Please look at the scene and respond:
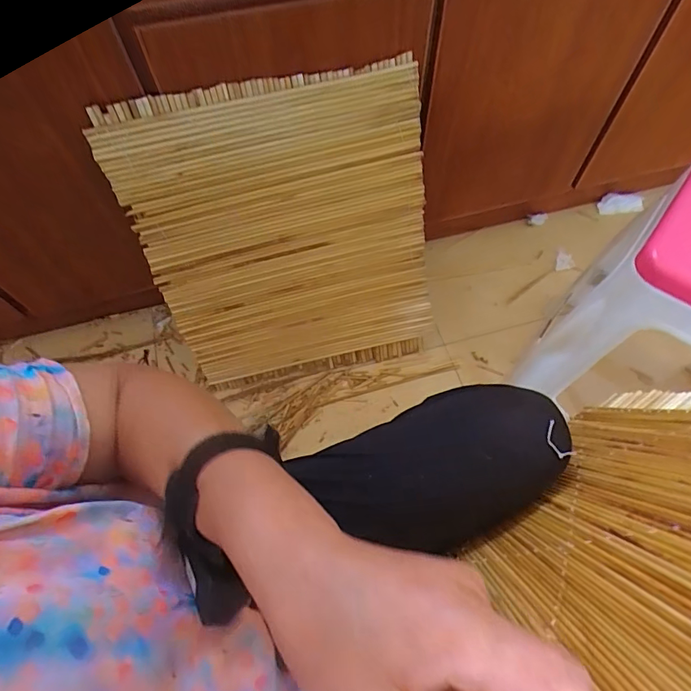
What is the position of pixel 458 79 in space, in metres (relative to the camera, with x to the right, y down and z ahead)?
(0.161, -0.380, 0.634)

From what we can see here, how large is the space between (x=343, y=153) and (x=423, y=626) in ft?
1.968

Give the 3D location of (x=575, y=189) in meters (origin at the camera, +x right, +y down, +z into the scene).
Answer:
(0.477, -0.324, 0.919)

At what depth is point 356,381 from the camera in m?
0.848

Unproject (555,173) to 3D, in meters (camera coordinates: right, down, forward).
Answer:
(0.401, -0.328, 0.846)

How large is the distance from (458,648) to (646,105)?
97.2 centimetres

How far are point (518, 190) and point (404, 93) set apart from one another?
1.268ft

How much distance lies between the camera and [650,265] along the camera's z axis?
0.471 meters

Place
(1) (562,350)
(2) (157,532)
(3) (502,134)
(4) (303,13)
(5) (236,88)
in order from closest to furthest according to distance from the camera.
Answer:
(2) (157,532), (4) (303,13), (5) (236,88), (1) (562,350), (3) (502,134)

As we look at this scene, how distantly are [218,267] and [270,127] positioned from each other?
22.4cm

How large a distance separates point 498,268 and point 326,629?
2.907 feet

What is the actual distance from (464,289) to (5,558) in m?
0.843

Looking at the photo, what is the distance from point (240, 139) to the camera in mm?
584

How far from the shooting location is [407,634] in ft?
0.488

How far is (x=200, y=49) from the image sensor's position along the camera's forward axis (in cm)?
51.4

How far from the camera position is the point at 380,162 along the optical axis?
64.2 cm

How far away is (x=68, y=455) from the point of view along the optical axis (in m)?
0.267

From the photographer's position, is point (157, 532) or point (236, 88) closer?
point (157, 532)

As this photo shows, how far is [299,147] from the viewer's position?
1.991 ft

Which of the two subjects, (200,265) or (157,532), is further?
(200,265)

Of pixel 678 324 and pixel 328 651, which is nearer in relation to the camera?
pixel 328 651

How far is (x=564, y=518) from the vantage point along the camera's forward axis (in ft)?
1.200

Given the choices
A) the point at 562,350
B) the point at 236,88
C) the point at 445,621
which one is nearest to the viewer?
the point at 445,621
